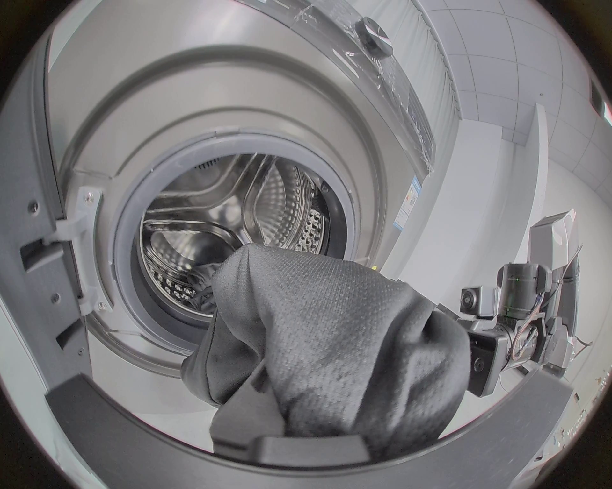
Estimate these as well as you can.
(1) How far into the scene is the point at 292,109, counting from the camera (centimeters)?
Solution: about 13.0cm
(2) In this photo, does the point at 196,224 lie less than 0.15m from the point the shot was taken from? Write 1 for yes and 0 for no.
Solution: 0
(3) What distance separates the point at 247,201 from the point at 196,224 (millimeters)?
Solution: about 146mm
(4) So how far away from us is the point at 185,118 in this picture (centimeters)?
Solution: about 9.0cm
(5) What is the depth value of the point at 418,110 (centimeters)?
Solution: about 20.1cm
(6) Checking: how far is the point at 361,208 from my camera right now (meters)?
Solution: about 0.242m
